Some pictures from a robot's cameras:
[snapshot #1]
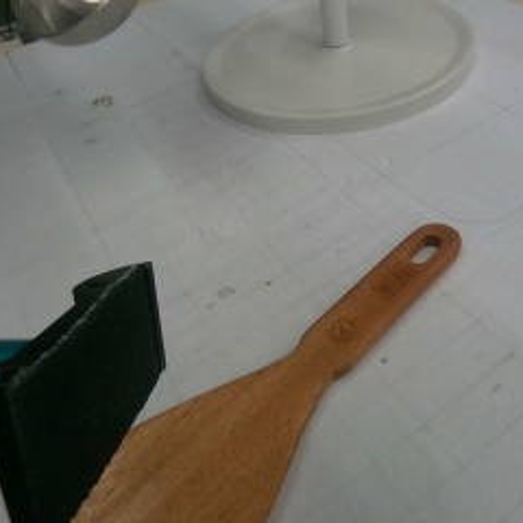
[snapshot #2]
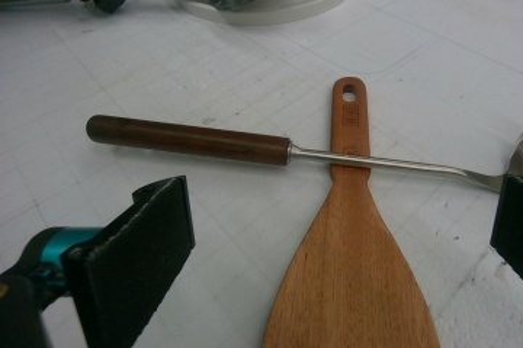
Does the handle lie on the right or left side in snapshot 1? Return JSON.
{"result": "right"}
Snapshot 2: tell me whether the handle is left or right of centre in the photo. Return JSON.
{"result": "left"}
